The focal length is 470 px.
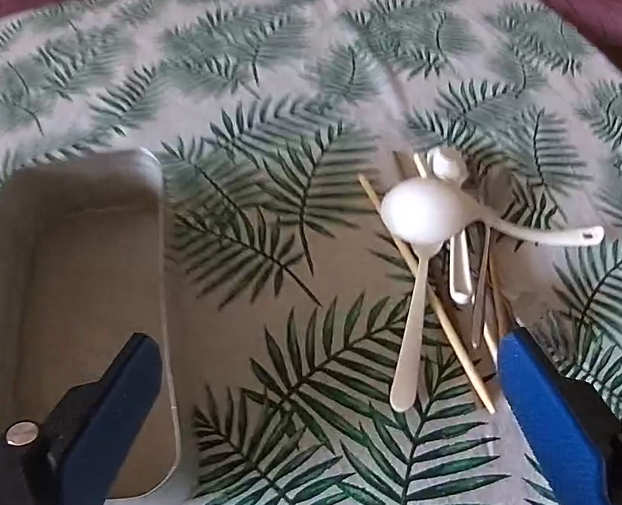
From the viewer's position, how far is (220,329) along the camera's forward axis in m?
0.268

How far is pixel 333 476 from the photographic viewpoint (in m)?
0.221

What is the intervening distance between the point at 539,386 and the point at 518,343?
16mm

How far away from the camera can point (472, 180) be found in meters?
0.346

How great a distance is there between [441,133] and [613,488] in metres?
0.353

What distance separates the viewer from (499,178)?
0.349 metres

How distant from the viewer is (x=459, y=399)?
246 mm

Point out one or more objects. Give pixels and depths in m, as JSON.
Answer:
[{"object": "white ladle", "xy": [426, 209], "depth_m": 0.294}, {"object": "table", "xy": [257, 50], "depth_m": 0.444}, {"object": "grey rectangular tray", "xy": [68, 294], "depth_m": 0.271}]

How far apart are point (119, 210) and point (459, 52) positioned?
15.45 inches

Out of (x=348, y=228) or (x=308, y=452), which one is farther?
(x=348, y=228)

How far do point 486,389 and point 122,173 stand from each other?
0.257 m

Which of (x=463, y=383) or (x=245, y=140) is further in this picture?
(x=245, y=140)

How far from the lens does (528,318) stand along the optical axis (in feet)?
0.908

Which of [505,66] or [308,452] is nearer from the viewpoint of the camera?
[308,452]

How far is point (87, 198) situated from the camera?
290mm

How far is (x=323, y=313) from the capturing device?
277 millimetres

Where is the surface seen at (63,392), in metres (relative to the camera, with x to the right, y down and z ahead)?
(-0.144, 0.084, 0.234)

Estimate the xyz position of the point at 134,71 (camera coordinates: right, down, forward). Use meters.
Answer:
(-0.181, -0.180, 0.421)
